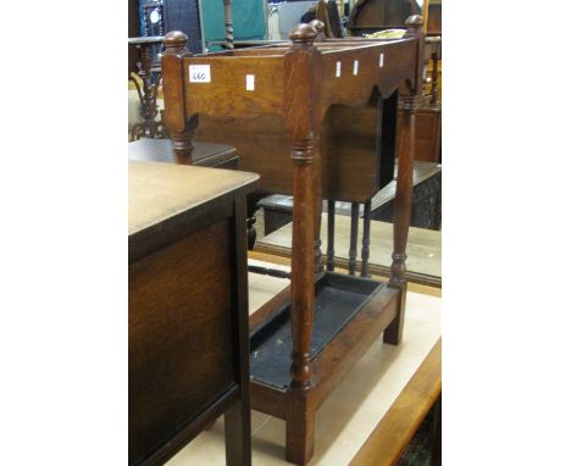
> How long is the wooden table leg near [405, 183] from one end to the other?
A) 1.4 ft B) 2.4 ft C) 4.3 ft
B)
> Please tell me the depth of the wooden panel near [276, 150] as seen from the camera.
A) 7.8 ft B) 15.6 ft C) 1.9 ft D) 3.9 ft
A)
